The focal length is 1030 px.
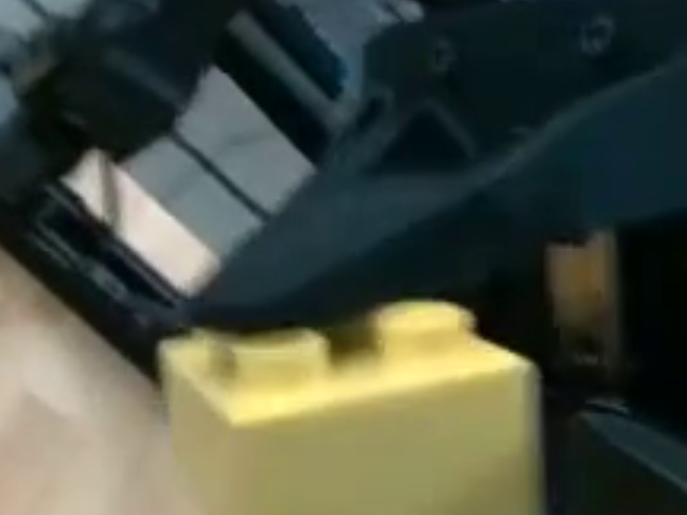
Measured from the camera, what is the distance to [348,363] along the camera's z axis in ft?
0.38

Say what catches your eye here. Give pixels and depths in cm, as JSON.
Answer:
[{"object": "yellow block", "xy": [360, 440], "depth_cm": 10.7}]

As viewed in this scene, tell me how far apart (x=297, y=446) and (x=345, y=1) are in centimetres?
113.5

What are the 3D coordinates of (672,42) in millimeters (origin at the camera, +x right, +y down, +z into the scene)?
(42, -28, 146)

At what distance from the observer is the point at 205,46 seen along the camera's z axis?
552 millimetres

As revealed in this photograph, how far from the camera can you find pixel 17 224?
0.61 metres

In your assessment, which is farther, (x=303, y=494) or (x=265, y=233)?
(x=265, y=233)

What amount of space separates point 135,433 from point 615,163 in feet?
1.63

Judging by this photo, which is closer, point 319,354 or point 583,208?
point 319,354

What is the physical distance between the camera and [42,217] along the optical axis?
2.086 feet

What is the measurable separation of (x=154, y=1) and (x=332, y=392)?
0.46 metres

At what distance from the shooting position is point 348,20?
117.2 cm

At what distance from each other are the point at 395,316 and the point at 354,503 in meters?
0.02

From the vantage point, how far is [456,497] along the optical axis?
11.2 cm

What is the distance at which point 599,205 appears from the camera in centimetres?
14.2

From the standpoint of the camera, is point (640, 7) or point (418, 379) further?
point (640, 7)

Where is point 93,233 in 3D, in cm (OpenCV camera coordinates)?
(-16.7, -1.6, 67.0)

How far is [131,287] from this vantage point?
67.5 cm
